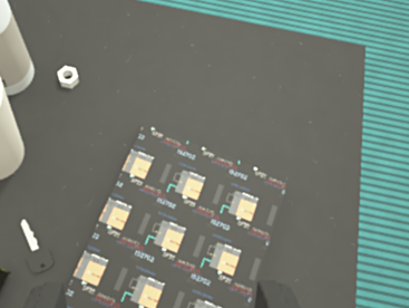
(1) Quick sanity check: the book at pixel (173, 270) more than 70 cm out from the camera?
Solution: no
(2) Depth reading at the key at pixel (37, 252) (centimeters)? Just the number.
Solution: 32.9
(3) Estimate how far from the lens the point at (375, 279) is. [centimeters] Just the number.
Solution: 111.7
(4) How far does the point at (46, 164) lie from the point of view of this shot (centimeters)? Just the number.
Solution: 36.8
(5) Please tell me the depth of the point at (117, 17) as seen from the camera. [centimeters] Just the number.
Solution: 45.8
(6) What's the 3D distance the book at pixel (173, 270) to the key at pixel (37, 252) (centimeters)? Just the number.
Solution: 13.0
